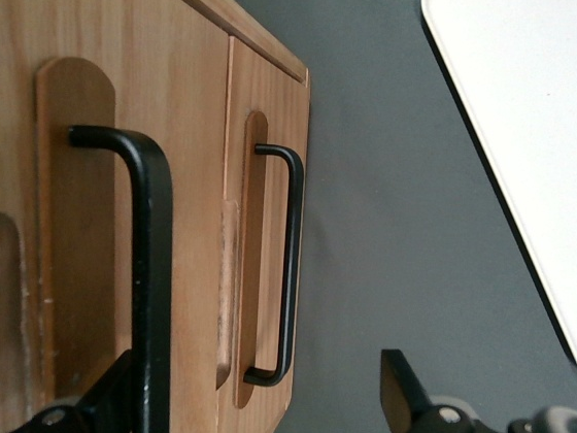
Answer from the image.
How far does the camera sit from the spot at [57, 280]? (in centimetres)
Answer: 12.1 centimetres.
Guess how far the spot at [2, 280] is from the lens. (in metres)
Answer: 0.108 metres.
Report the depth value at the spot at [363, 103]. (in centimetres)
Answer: 37.1 centimetres.
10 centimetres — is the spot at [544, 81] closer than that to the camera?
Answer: Nope.
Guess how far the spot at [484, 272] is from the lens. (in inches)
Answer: 13.9 inches.
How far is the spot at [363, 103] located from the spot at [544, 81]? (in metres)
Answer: 0.146 metres.
